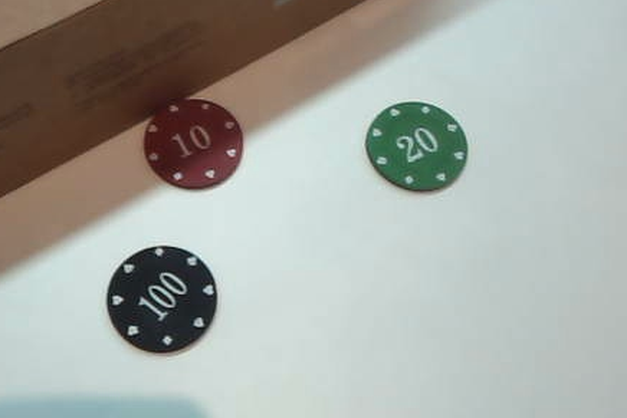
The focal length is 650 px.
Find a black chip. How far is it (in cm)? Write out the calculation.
Pixel: (163, 289)
Opposite edges: (123, 337), (200, 260)
Size in pixels = sqrt((200 - 123)^2 + (337 - 260)^2) = 109 px
Actual size ≈ 3.8 cm
Depth = focal length * actual size / size in pixels = 650 * 3.8 / 109 = 22.7 cm
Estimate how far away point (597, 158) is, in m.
0.253
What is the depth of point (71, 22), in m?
0.192
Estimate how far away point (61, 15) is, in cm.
19.1
